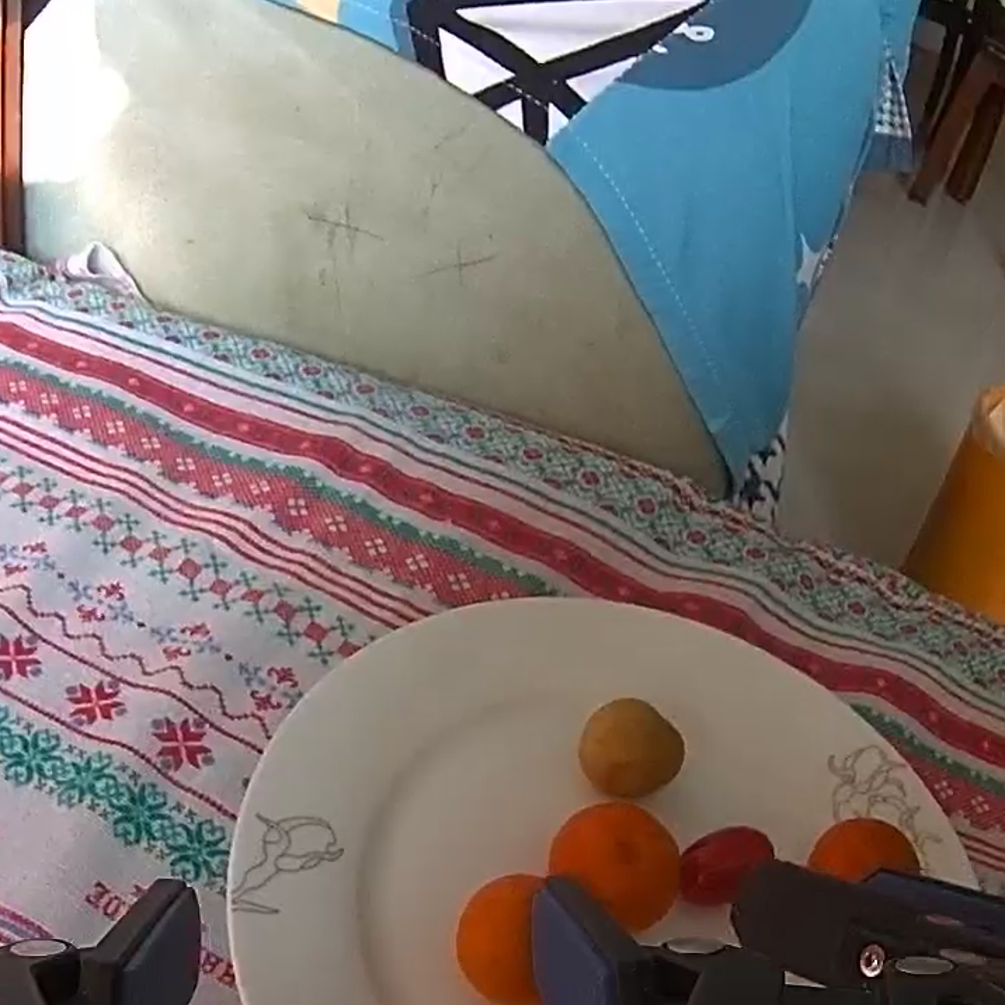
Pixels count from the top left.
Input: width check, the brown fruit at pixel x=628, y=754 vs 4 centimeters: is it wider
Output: Nope.
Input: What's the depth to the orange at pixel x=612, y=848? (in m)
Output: The orange at pixel x=612, y=848 sits about 0.233 meters away.
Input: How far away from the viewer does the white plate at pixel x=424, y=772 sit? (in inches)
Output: That's 10.5 inches.
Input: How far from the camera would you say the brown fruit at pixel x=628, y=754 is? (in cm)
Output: Somewhere near 26.0 centimeters.
